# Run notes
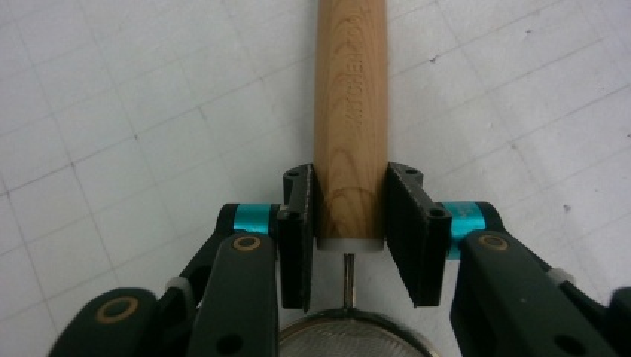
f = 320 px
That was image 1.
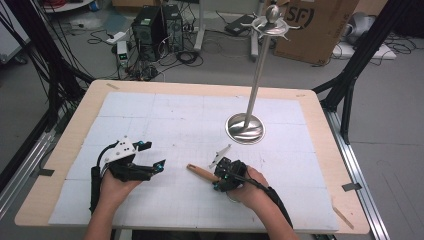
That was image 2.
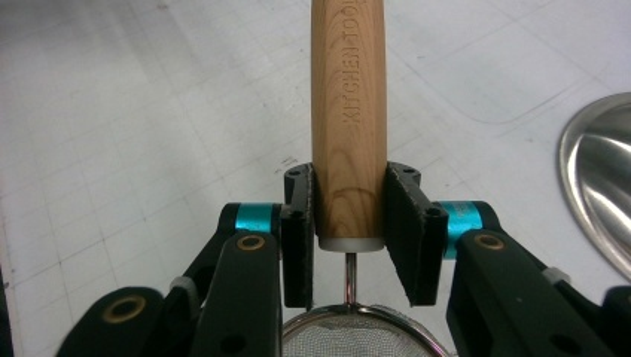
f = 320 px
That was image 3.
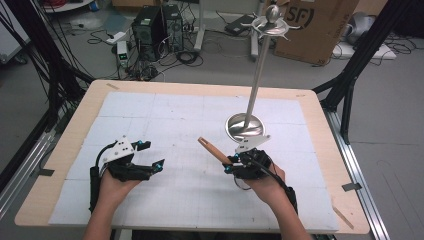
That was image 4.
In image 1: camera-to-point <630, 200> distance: 4.3in
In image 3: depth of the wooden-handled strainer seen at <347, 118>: 3.5in
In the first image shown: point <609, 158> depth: 4.3in
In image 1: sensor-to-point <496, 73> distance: 4.5in
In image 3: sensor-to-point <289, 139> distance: 8.0in
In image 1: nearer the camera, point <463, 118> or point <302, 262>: point <302, 262>
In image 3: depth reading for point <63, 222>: 7.2in
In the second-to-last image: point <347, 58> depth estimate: 3.7in
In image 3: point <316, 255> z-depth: 6.7in
